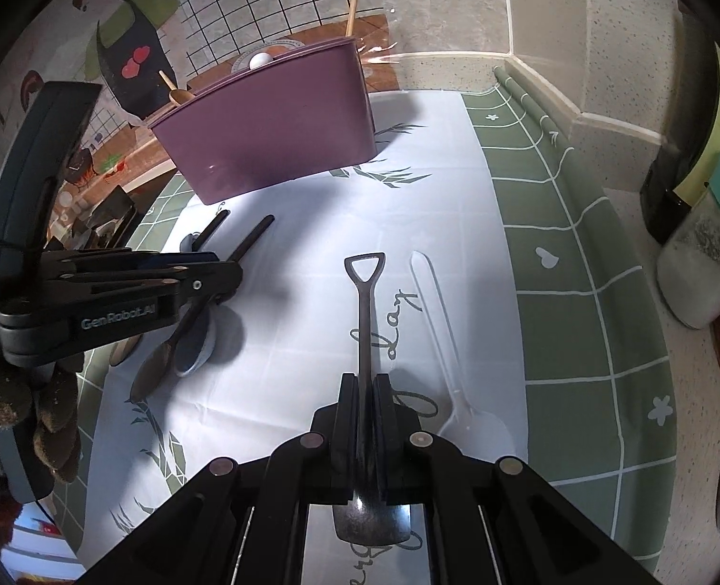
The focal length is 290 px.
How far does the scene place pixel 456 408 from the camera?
0.114 metres

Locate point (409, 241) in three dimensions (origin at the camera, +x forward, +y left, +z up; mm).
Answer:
(171, -29, 30)

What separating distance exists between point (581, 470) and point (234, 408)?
6.78 inches

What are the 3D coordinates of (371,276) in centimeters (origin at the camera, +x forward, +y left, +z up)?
(16.3, -0.7, 0.9)

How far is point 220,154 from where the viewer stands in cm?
21.2

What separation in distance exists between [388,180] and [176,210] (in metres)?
0.238

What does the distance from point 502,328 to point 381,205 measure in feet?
0.374

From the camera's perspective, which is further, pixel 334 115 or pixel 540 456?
pixel 334 115

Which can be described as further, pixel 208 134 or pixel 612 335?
pixel 208 134

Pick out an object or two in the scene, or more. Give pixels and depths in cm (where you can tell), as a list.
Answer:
- mat [557,270]: 13.7 cm
- clear plastic spoon [441,336]
- metal shovel-shaped spoon [364,308]: 15.2 cm

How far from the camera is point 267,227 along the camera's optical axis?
212 millimetres

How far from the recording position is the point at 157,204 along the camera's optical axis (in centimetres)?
29.9

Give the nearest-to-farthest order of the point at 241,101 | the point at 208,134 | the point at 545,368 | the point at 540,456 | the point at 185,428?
1. the point at 540,456
2. the point at 545,368
3. the point at 185,428
4. the point at 241,101
5. the point at 208,134

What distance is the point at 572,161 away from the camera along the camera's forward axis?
142 mm

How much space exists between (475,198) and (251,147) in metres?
0.178

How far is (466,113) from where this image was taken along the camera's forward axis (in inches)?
10.05

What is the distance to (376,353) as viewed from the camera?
13.8 centimetres

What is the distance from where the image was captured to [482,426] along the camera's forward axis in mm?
106
